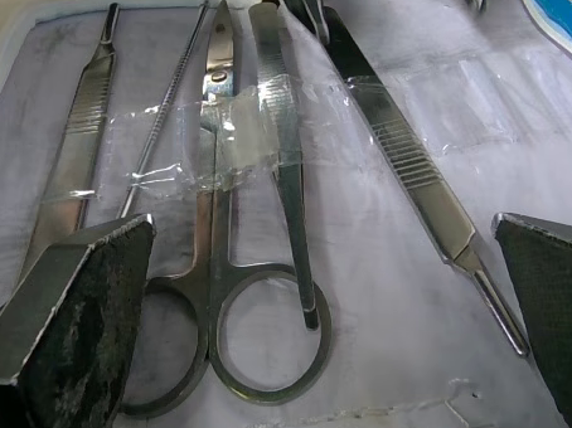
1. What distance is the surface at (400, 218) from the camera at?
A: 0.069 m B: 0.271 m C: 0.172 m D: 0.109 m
D
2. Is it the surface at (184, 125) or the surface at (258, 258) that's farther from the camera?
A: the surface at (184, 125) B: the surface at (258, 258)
A
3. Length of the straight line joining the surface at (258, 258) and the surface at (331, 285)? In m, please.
0.016 m
